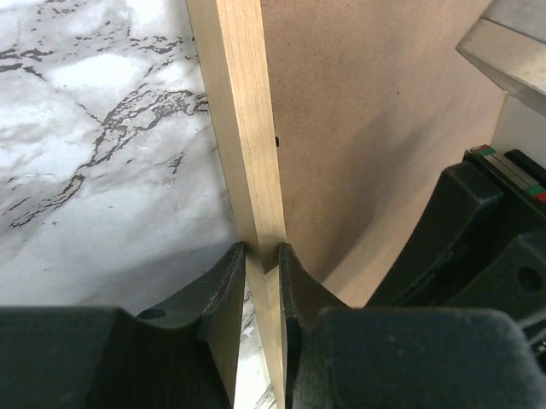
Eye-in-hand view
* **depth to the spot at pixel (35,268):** 9 cm
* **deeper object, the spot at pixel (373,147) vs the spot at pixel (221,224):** the spot at pixel (373,147)
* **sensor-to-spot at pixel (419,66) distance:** 19 cm
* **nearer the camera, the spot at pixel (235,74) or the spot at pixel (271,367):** the spot at pixel (235,74)
